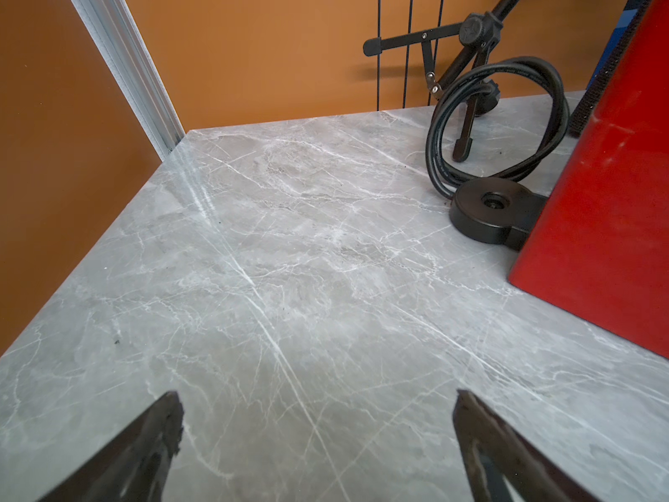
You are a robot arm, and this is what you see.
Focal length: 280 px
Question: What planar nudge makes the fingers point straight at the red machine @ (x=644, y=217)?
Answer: The offset is 14.7 cm right and 4.2 cm up.

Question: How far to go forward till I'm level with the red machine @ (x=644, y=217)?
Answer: Estimated 5.6 cm.

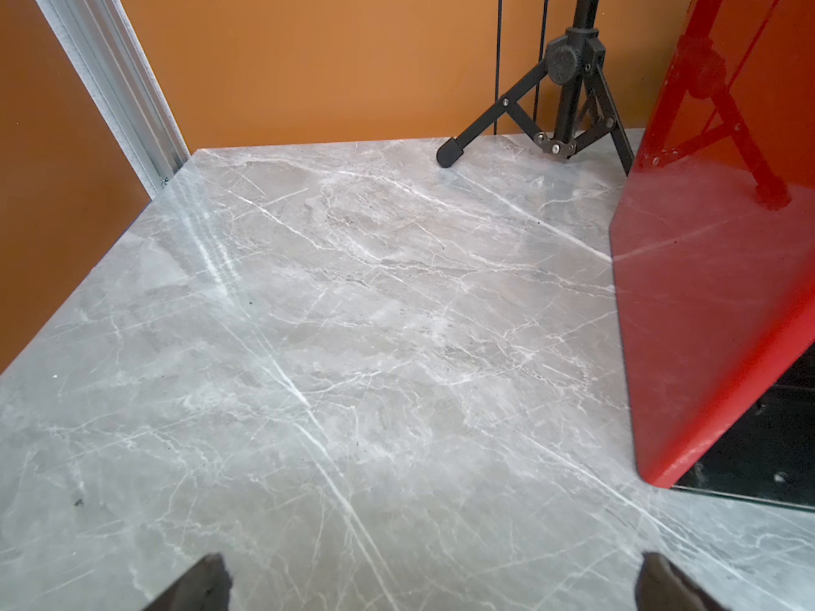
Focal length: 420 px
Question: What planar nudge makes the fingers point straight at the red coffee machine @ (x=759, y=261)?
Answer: The offset is 9.1 cm right and 5.3 cm up.

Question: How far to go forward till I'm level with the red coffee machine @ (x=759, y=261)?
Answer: Estimated 5.2 cm.

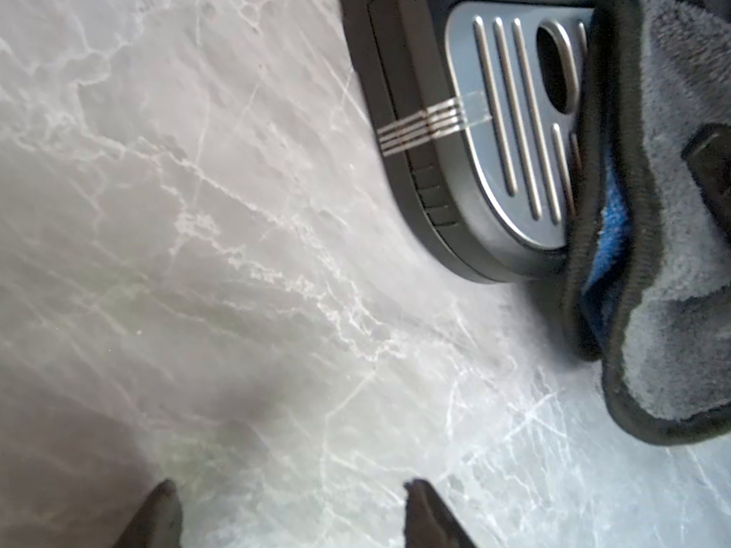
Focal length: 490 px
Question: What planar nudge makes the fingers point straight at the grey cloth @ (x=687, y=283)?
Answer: The offset is 12.0 cm right and 0.7 cm up.

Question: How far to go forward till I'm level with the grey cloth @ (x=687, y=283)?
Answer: Estimated 6.5 cm.

